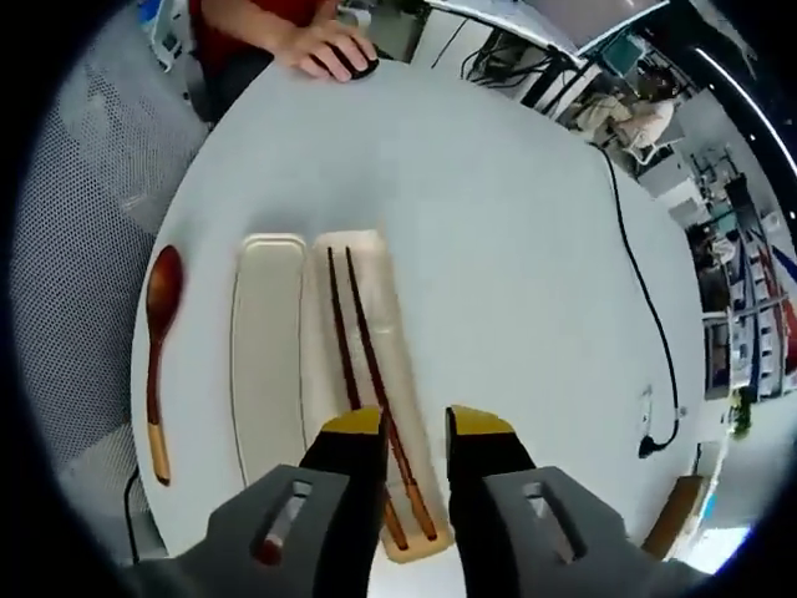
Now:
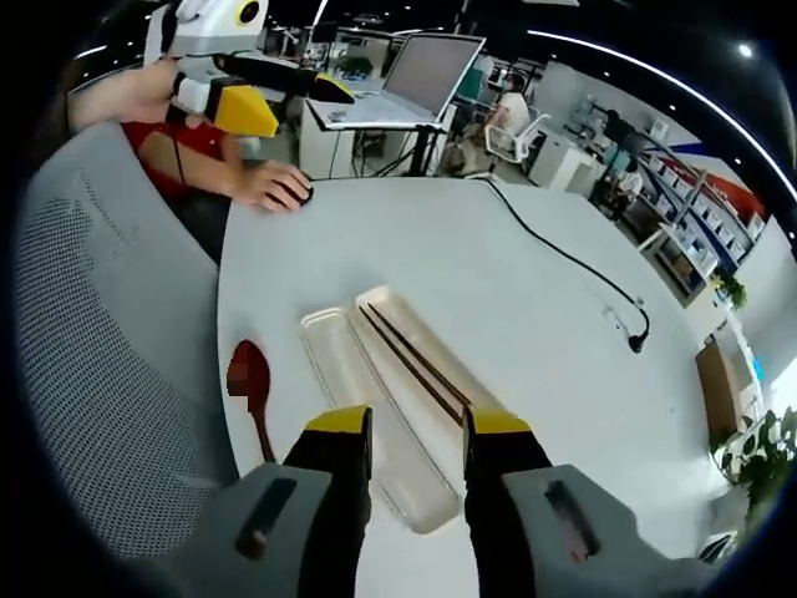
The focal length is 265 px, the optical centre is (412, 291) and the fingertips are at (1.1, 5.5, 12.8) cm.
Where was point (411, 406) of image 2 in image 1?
[318, 398]
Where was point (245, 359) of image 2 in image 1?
[164, 271]
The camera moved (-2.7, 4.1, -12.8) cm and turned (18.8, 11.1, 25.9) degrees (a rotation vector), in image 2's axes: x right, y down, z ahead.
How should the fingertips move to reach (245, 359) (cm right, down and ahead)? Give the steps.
Match in image 1: (164, 271)
Lens distortion: too large to triangulate
Depth ~ 20.6 cm
Right of the camera ~ -15.6 cm
Down from the camera ~ 6.4 cm
From the fingertips = (right, down, depth) - fingertips = (-15.6, 6.4, 20.6) - (1.1, 5.5, 12.8) = (-16.7, 0.9, 7.8) cm
Between the fingers? no
